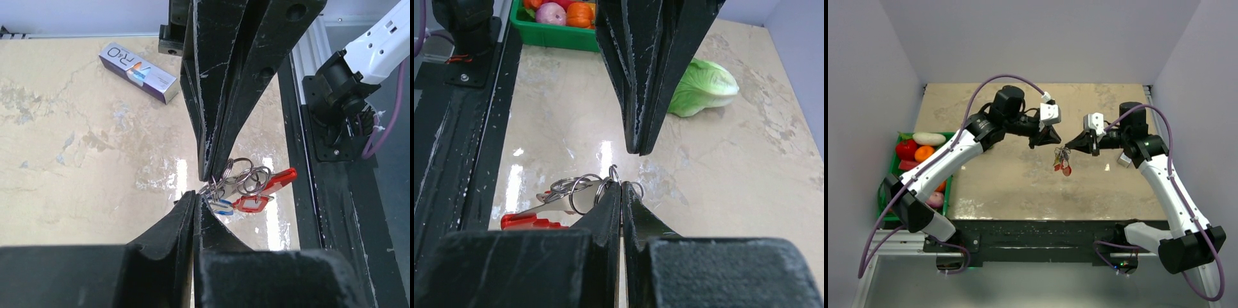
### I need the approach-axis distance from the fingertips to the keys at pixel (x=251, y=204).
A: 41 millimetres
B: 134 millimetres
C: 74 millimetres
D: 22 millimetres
D

